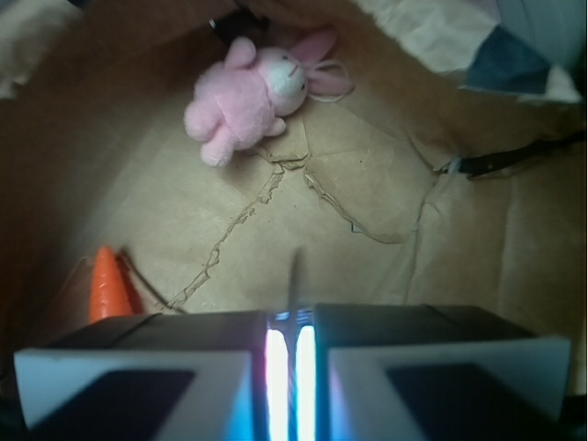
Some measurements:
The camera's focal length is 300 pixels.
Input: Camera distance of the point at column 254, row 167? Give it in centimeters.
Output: 18.2
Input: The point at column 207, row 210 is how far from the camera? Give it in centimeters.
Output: 17.8
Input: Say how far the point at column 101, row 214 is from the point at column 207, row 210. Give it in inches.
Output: 2.4
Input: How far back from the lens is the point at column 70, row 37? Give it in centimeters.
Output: 9.8
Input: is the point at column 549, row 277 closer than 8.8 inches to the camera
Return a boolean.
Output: true
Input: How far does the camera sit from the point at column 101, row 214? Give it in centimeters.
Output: 17.1
